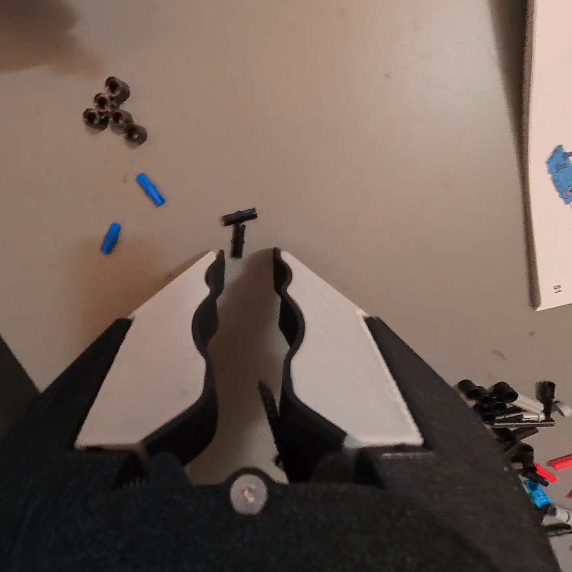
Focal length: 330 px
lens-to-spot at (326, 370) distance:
3.1 inches
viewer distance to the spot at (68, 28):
4.9 inches
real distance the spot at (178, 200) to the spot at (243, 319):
2.7 inches
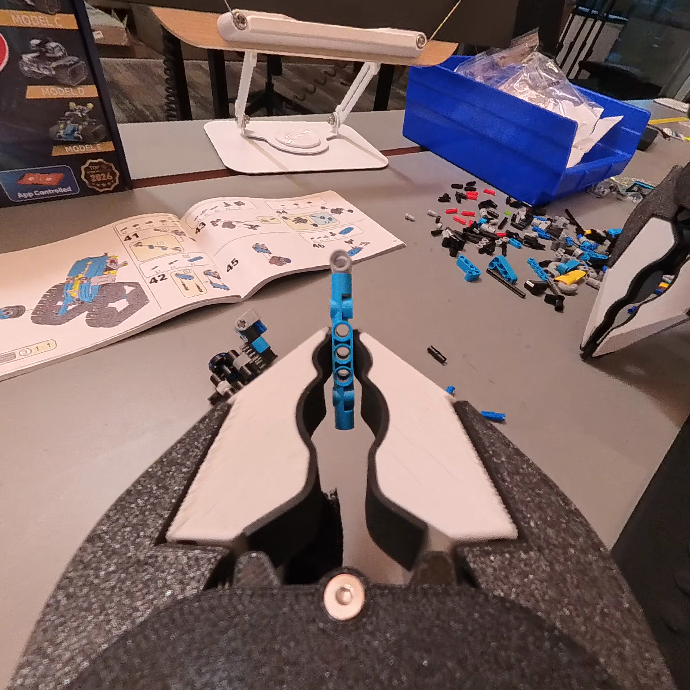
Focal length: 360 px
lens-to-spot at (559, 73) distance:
20.9 inches
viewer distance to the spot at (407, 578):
6.4 inches
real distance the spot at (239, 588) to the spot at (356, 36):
18.0 inches
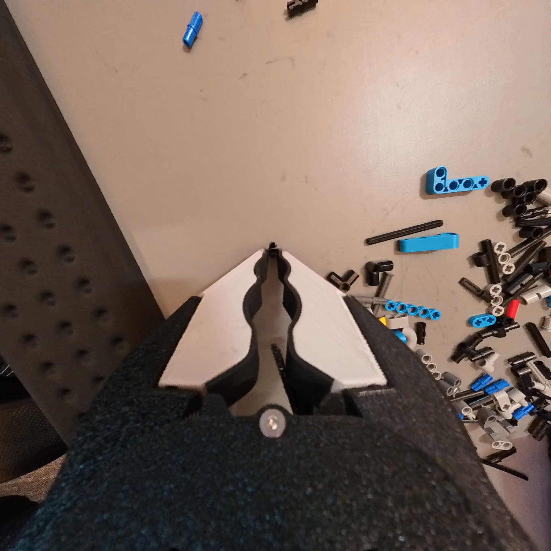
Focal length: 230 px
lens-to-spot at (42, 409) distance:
6.4 inches
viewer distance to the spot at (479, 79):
5.1 inches
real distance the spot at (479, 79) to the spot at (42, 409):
13.6 inches
